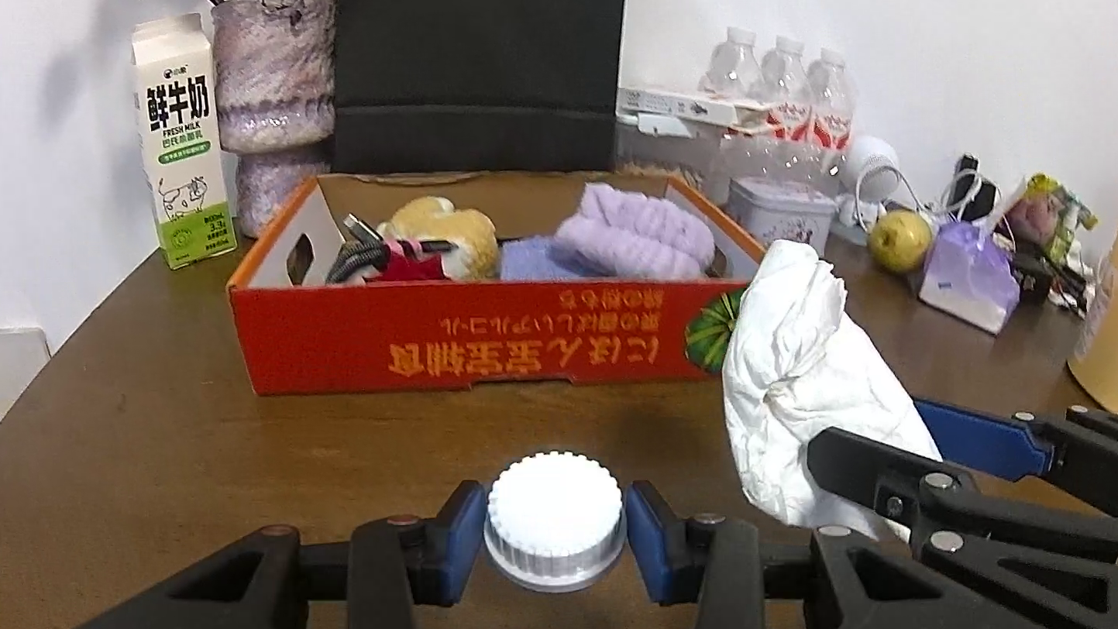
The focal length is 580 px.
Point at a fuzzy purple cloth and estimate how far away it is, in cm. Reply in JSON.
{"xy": [635, 235], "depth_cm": 36.2}
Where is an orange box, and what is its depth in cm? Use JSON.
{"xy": [308, 337], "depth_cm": 29.4}
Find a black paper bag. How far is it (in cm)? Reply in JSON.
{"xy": [480, 15], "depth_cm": 43.5}
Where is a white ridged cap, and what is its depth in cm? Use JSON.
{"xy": [553, 533], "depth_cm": 13.4}
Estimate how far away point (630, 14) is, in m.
0.543
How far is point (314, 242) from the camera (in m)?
0.420
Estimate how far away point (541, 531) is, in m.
0.135
